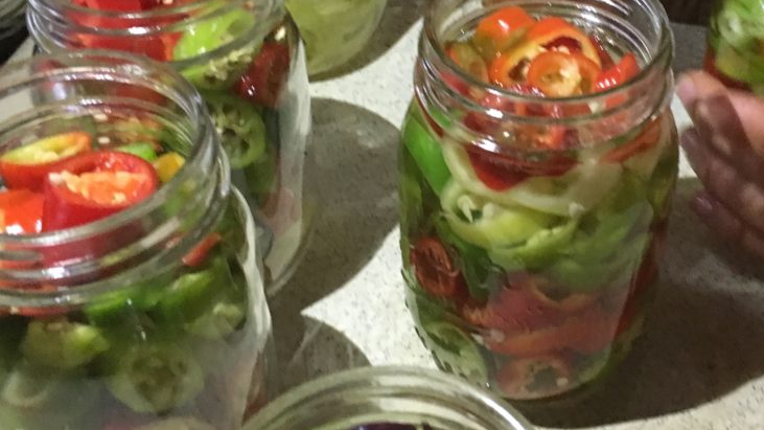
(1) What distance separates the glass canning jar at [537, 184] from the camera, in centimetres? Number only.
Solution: 45.0
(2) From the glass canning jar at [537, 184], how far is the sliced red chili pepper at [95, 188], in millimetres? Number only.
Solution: 113
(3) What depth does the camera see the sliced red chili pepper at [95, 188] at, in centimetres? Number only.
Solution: 42.4
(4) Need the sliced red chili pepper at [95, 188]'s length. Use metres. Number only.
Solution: 0.028
